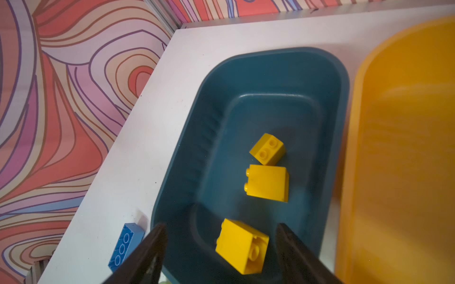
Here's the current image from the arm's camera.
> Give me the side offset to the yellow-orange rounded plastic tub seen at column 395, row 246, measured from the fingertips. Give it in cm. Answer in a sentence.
Lining my fingers up with the yellow-orange rounded plastic tub seen at column 395, row 246 takes a sideways move of 14.7 centimetres right.
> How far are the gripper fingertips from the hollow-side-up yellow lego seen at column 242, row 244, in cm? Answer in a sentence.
The distance from the fingertips to the hollow-side-up yellow lego seen at column 242, row 244 is 8.0 centimetres.
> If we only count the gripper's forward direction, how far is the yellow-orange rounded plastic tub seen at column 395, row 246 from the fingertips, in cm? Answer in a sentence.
Moving straight along its axis, the tool tip reaches the level of the yellow-orange rounded plastic tub seen at column 395, row 246 after 1.8 centimetres.
